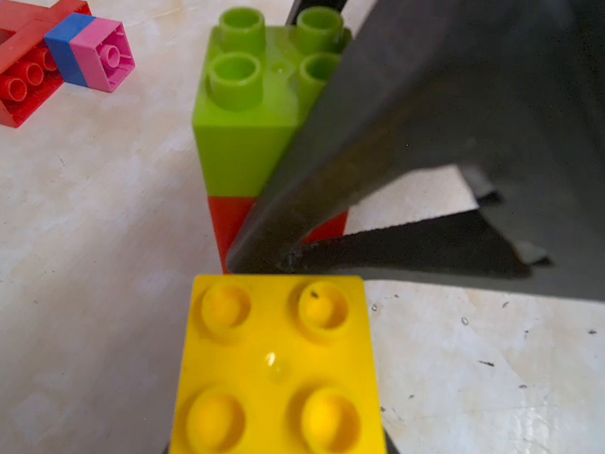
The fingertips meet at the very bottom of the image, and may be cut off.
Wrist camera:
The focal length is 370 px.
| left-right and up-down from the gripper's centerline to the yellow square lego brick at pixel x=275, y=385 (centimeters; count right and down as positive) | [0, -4] |
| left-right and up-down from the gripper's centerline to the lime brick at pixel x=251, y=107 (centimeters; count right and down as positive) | [0, -7] |
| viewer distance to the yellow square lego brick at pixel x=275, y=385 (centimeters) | 6 |
